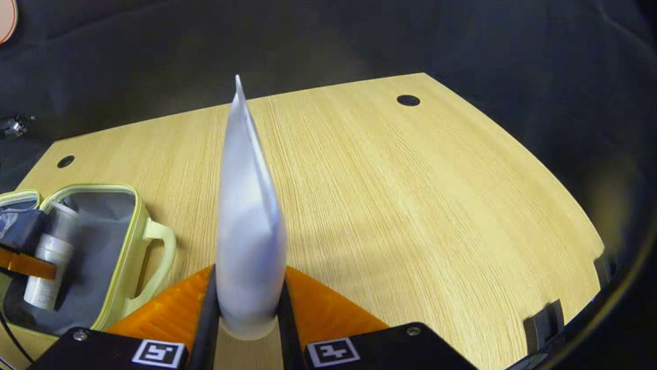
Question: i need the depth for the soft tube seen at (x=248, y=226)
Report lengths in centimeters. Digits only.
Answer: 9.7

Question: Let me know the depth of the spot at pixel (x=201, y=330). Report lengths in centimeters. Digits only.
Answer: 8.6

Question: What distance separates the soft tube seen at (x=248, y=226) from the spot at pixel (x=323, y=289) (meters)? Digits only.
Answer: 0.058

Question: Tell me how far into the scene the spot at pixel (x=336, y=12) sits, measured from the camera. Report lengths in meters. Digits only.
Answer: 0.501

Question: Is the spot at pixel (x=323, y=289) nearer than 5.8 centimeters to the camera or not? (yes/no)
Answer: no

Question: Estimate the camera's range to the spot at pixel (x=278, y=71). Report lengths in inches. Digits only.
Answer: 23.1

